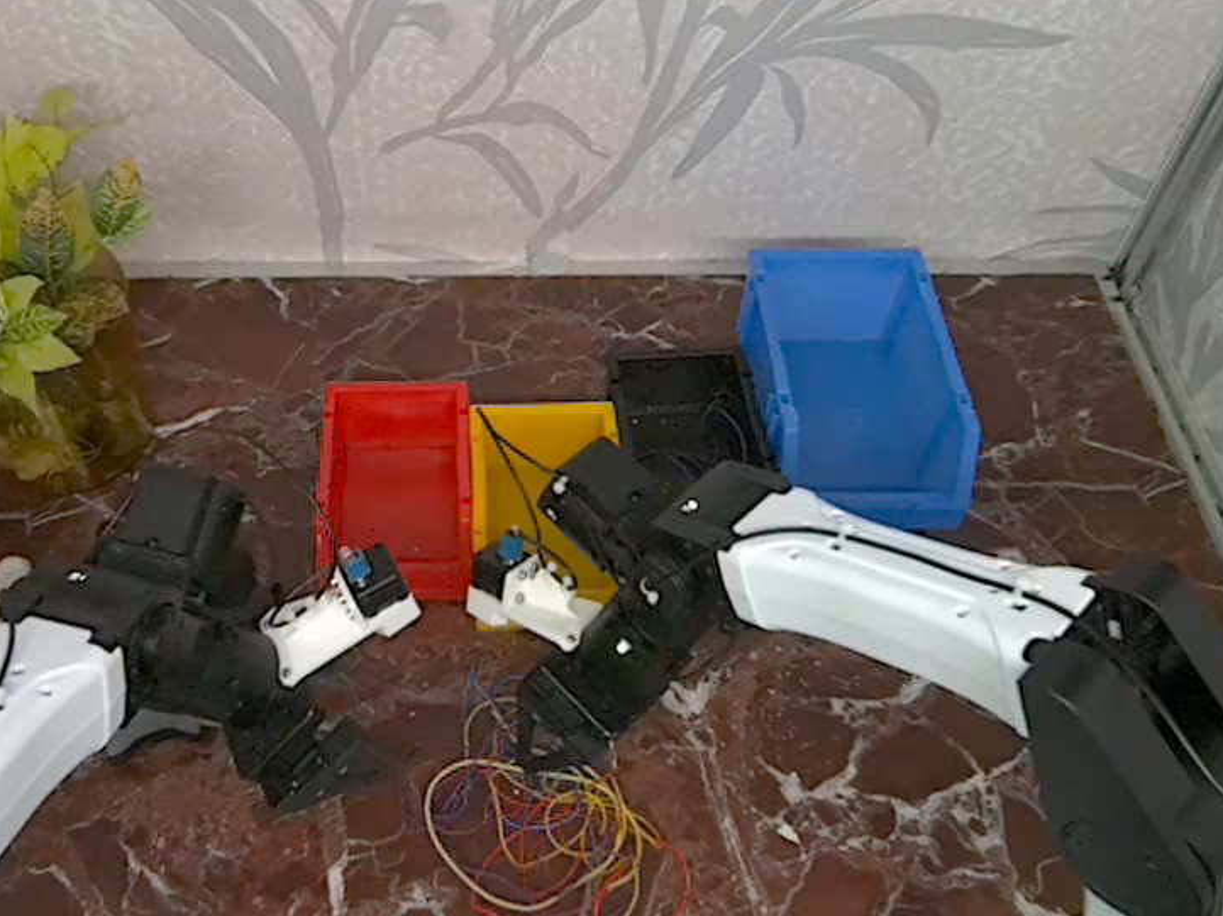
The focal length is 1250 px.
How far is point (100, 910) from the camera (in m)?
0.850
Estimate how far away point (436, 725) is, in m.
0.930
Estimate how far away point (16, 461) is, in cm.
105.5
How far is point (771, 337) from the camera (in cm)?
103.4
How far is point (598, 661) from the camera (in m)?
0.775
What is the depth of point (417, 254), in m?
1.264
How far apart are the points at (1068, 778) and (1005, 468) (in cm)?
63.2
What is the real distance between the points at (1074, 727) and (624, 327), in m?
0.737
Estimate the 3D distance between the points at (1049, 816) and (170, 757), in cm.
62.2
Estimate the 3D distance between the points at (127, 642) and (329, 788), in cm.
20.6
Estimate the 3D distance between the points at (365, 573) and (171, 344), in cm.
52.5
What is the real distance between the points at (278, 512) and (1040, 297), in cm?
76.3
